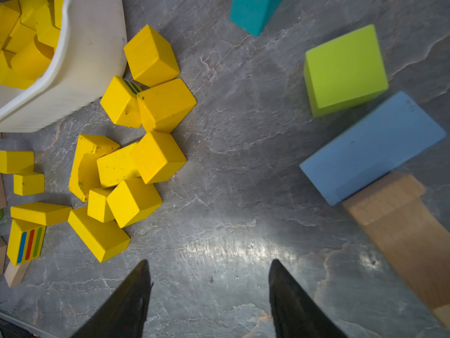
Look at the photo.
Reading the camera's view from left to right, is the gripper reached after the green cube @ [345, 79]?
no
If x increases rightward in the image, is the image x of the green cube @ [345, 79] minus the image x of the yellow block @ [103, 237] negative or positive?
positive
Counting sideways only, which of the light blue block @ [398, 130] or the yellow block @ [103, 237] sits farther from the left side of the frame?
the light blue block
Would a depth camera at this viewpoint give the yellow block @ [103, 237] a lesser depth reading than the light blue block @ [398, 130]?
no
